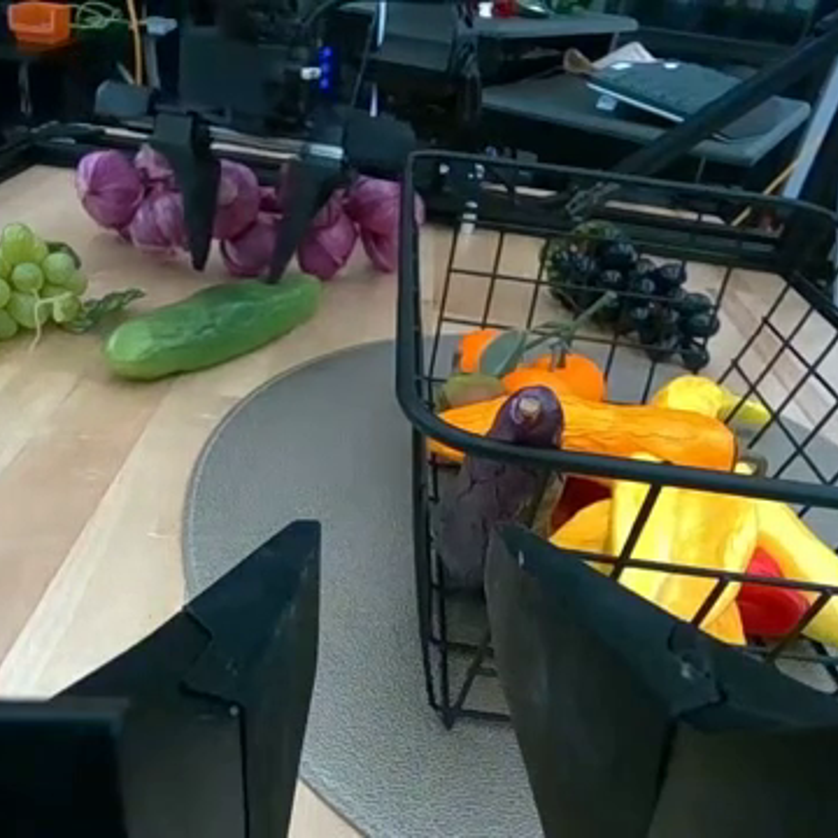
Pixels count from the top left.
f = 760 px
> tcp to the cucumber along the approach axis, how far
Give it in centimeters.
33.9 centimeters.
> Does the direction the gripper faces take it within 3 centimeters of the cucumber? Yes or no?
No.
